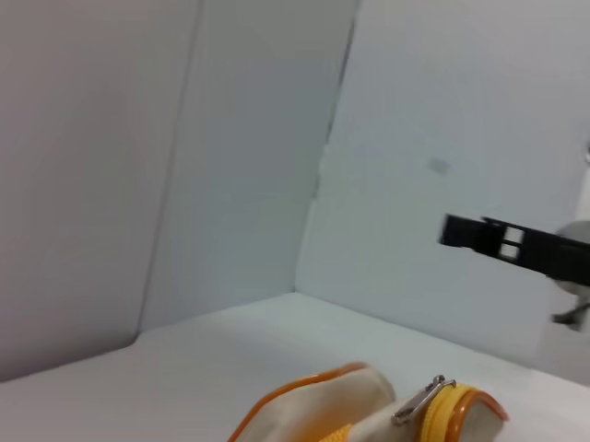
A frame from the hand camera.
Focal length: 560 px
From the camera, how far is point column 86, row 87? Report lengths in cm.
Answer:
Estimated at 49.2cm.
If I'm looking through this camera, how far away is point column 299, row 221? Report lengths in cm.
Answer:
It's 95.8cm away.
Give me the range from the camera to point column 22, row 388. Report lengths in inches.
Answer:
Somewhere near 18.4in.
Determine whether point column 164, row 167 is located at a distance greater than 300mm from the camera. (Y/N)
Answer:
Y
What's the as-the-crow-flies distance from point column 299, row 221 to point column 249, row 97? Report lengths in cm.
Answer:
29.1cm or so.
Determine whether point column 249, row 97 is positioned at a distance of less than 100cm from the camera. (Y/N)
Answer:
Y
